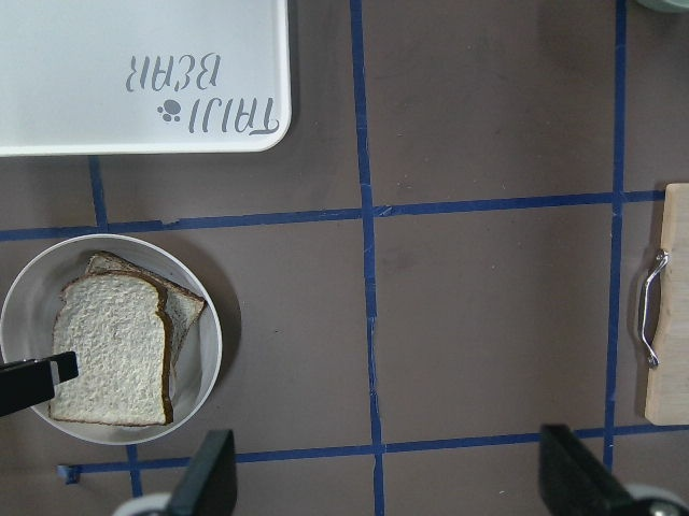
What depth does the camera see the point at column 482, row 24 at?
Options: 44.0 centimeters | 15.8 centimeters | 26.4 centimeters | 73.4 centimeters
44.0 centimeters
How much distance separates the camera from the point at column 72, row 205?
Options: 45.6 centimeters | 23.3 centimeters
45.6 centimeters
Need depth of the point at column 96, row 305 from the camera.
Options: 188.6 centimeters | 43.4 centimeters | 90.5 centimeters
43.4 centimeters
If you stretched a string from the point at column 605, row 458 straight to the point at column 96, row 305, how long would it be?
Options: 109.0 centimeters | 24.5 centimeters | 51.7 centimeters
51.7 centimeters
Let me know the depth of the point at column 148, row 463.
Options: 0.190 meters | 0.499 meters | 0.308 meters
0.499 meters
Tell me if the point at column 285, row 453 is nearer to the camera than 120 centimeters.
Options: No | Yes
Yes
